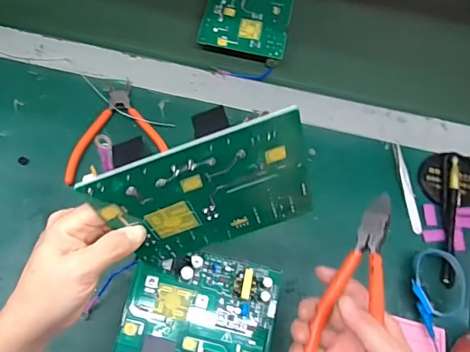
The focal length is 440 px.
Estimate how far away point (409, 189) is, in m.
0.518
